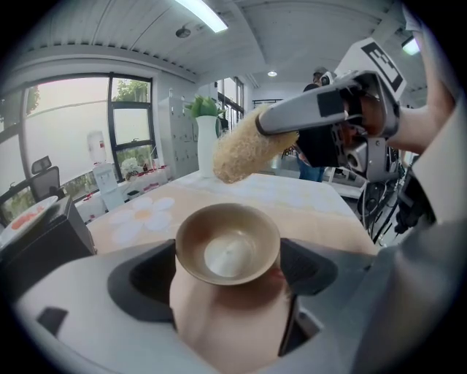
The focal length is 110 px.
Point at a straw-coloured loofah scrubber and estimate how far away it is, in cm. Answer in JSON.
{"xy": [244, 151], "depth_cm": 9.7}
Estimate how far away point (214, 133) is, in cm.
39.5
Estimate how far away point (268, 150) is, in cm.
10.2
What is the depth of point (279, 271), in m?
0.11
